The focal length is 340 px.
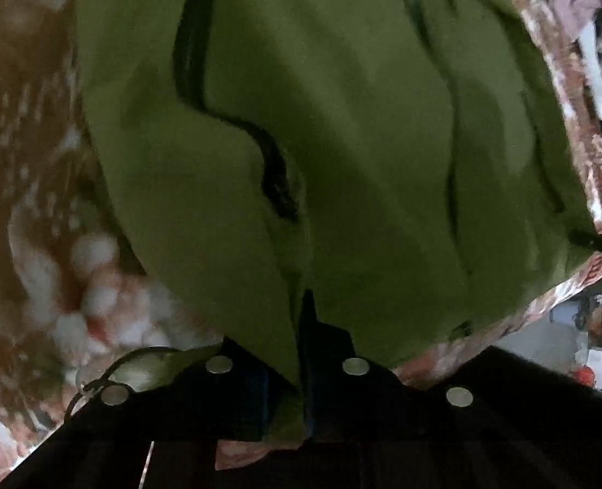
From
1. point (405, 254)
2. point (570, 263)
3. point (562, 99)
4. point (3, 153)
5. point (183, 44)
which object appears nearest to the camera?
point (3, 153)

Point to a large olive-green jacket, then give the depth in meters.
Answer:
(335, 77), 0.215 meters

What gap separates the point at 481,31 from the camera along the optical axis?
0.337 meters

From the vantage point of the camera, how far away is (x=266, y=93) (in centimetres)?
18.9

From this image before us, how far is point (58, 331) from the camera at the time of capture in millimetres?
146

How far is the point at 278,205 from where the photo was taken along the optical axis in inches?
7.68

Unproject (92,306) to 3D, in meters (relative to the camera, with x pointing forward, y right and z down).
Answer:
(0.155, -0.113, 0.036)

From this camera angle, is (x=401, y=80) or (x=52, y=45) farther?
(x=401, y=80)

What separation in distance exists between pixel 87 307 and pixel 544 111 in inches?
23.83

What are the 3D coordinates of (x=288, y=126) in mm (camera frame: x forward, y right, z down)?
(198, -8, -73)

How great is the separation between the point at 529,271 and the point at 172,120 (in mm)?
389

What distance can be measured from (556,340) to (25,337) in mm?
3307

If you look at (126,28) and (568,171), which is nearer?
(126,28)

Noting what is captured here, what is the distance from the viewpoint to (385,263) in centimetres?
24.2

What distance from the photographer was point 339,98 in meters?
0.215

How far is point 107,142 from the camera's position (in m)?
0.136

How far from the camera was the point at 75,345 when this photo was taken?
15.1 centimetres

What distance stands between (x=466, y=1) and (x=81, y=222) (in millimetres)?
500
